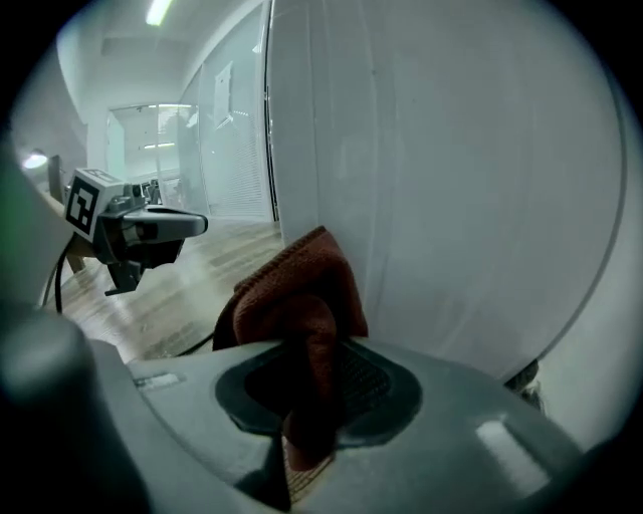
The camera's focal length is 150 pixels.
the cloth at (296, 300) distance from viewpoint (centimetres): 9
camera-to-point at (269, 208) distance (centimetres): 116
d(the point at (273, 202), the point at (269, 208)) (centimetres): 6
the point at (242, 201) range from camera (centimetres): 129
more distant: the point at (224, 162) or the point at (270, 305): point at (224, 162)
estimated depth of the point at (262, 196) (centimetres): 113
